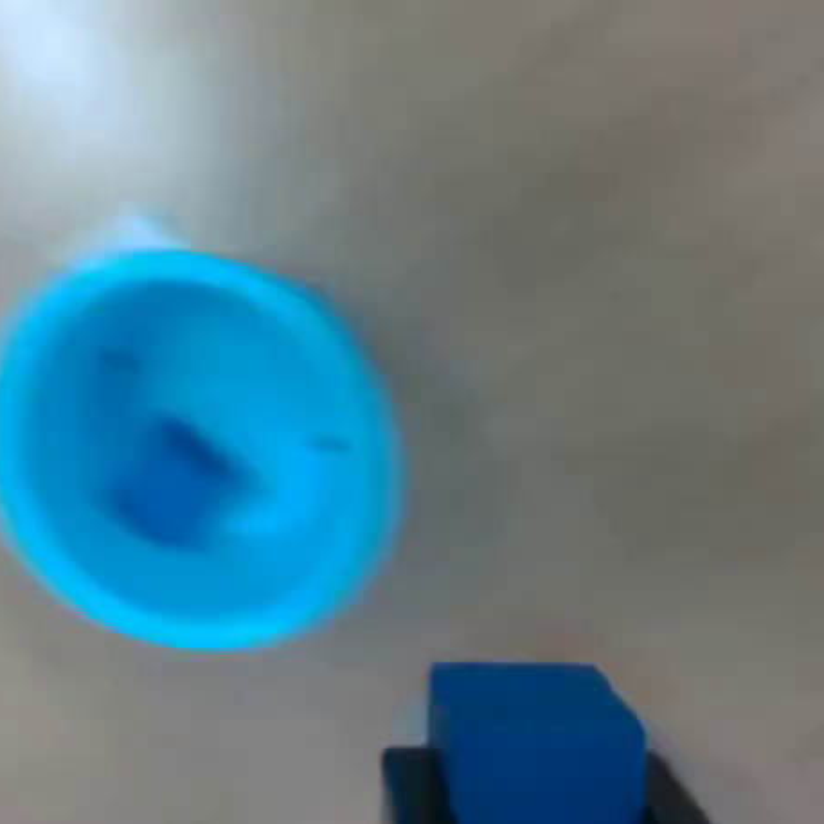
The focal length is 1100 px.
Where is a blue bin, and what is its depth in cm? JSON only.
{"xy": [188, 457], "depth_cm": 33.5}
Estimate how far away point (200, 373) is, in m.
0.334
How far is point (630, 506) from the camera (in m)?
0.337
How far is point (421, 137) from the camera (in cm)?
31.6
